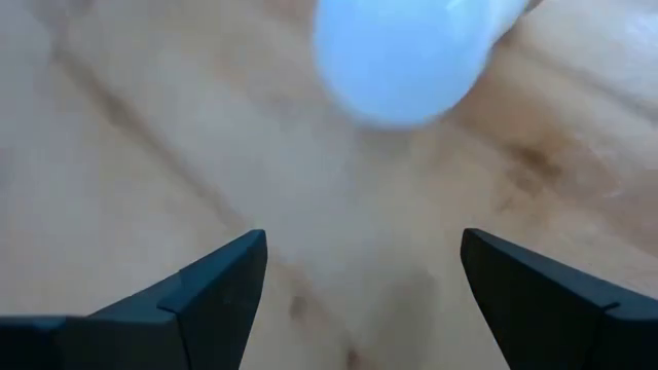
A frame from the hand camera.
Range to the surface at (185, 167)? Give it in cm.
14.8cm.

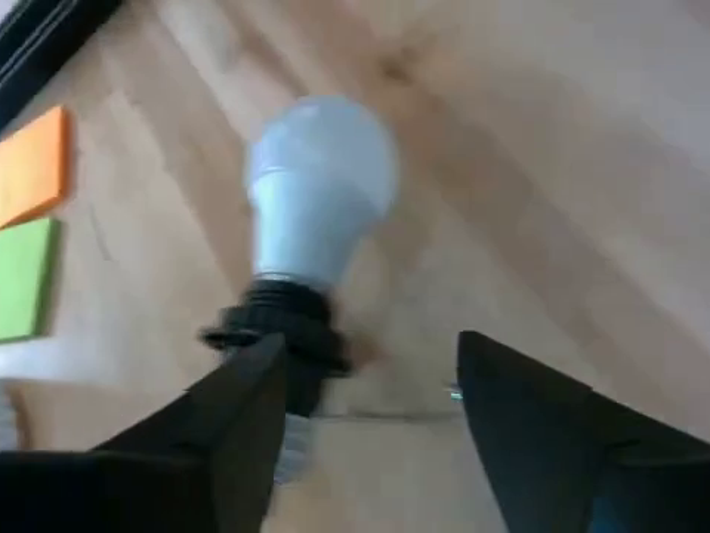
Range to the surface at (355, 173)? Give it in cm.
17.0cm.

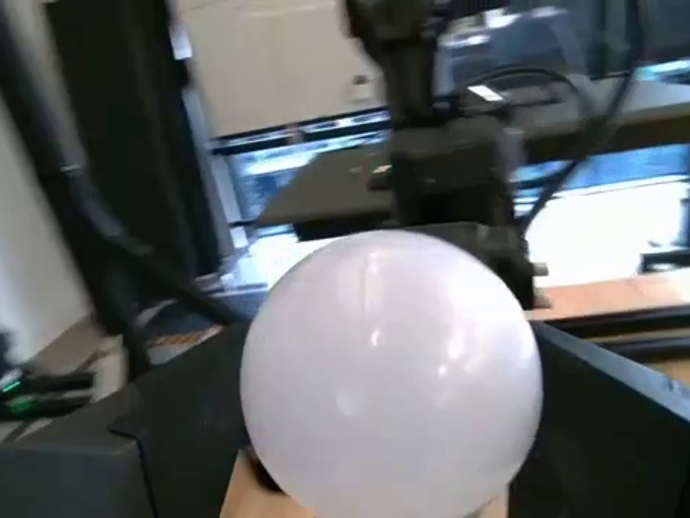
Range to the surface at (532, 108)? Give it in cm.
86.2cm.

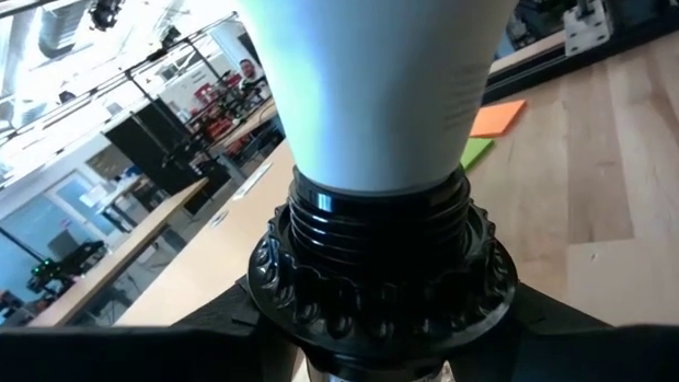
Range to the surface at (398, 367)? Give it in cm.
6.5cm.

